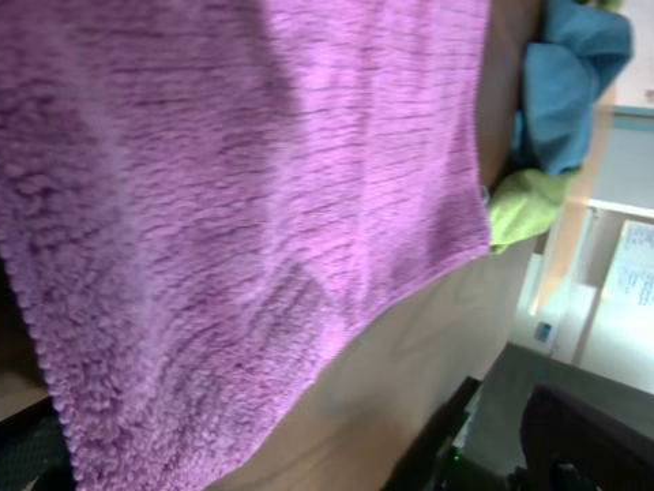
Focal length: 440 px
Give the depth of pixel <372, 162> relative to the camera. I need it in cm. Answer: 21 cm.
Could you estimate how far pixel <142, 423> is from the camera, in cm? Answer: 11 cm.
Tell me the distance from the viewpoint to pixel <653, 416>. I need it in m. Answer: 2.77 m.
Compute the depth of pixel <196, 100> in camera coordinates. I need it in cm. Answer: 12 cm.
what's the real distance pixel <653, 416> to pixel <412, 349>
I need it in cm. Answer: 325 cm.
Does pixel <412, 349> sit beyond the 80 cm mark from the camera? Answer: No.
